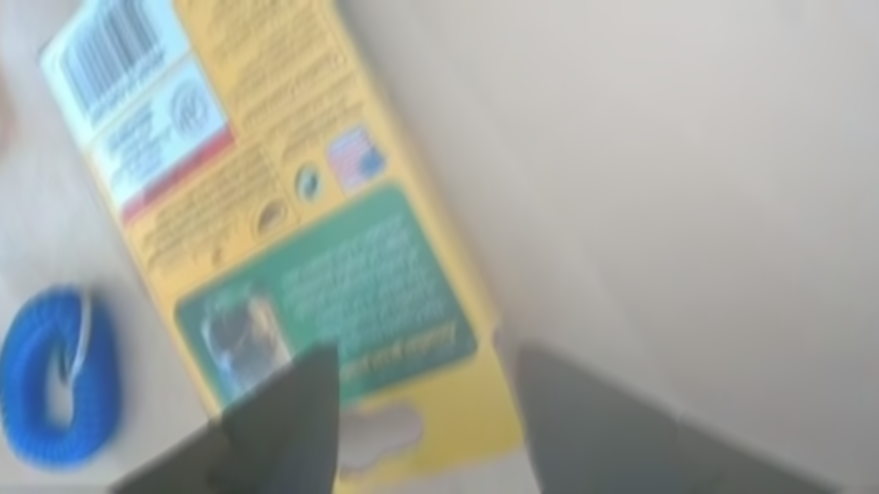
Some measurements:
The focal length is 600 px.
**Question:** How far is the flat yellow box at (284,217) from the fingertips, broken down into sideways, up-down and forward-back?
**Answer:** Left: 2.8cm, up: 2.7cm, forward: 0.8cm

